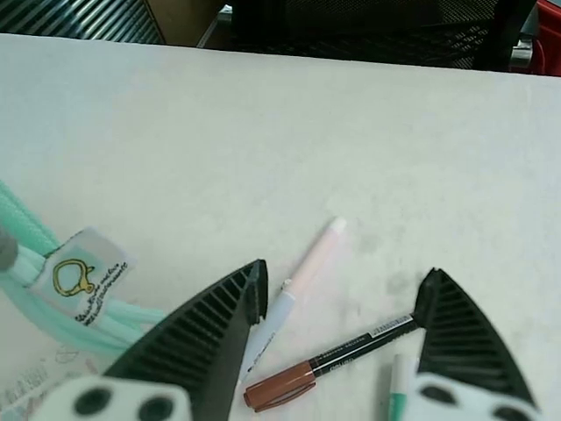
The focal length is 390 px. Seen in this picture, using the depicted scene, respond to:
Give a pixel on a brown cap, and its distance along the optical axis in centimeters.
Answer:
[282, 386], 22.1 centimeters

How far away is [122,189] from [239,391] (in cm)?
18.8

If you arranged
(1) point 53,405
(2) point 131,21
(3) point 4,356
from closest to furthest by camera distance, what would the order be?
1. (1) point 53,405
2. (3) point 4,356
3. (2) point 131,21

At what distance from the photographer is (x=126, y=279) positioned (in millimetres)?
278

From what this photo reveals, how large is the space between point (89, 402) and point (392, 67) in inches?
15.19

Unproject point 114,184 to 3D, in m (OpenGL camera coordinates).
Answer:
(-0.145, 0.022, -0.329)

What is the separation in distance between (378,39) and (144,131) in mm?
359

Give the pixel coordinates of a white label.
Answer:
(83, 276)

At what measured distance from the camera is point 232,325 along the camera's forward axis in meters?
0.10

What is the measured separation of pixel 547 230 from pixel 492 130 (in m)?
0.10

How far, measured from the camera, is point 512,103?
35.0 centimetres

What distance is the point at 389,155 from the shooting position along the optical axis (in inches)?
12.86

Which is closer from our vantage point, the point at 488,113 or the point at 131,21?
the point at 488,113

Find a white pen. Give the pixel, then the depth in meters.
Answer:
(302, 276), 0.268 meters

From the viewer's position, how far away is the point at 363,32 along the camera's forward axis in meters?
0.55

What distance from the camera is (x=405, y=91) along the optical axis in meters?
0.37

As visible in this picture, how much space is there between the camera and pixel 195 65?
412mm

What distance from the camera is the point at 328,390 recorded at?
23.1 centimetres

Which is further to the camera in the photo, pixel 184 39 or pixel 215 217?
pixel 184 39

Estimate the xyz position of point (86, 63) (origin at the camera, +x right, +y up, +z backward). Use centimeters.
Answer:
(-21.8, 15.9, -42.8)
